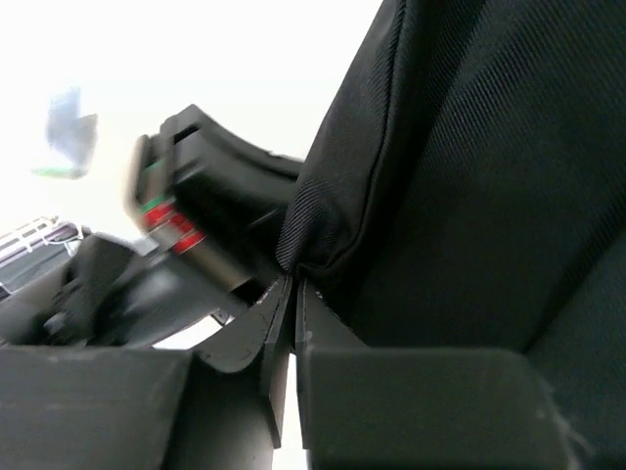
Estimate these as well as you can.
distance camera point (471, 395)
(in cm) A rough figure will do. ~3 cm
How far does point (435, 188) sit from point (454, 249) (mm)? ~25 mm
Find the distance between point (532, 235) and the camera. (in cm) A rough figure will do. ~13 cm
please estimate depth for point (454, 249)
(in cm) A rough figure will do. ~15 cm
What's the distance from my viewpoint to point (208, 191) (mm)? ~157 mm
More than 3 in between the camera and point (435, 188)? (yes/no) Yes
